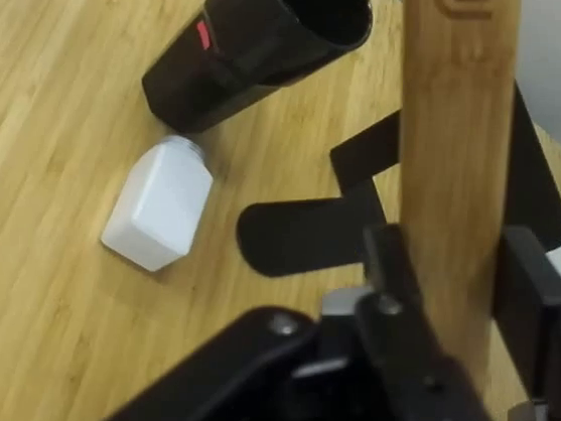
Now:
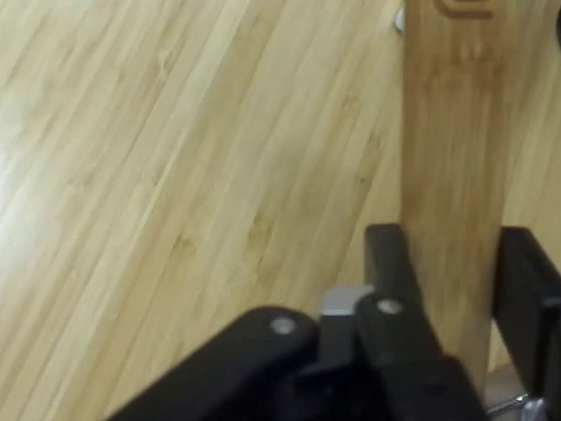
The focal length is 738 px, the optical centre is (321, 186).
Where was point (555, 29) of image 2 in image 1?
[235, 235]
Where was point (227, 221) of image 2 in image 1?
out of view
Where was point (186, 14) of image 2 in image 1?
out of view
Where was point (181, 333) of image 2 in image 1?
out of view
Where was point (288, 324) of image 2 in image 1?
on the gripper
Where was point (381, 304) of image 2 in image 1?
on the gripper
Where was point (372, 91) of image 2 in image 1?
[78, 300]
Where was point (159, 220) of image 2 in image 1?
out of view
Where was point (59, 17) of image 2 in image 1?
out of view
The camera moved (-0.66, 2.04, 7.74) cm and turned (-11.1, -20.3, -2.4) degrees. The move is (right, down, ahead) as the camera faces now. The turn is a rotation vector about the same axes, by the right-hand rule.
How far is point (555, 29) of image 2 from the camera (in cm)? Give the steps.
Same point in image 1: (235, 235)
Lens distortion: small
Without the rotation = (235, 235) rotated by (11.1, 20.3, 2.4) degrees = (502, 91)
Shift in y = 91 - 29 = 62 px
Pixels from centre = 91 - 186 = -95 px
Depth = (focal length · move down - pixels from centre · move ahead) / shift = (738 · 2.04 - (-95) · 7.74) / 62 = (1505.52 - (-735.3)) / 62 = 2240.82 / 62 = 36.1 cm
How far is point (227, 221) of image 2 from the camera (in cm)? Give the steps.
Same point in image 1: out of view, so can't triangulate
Estimated depth ≈ 27.4 cm
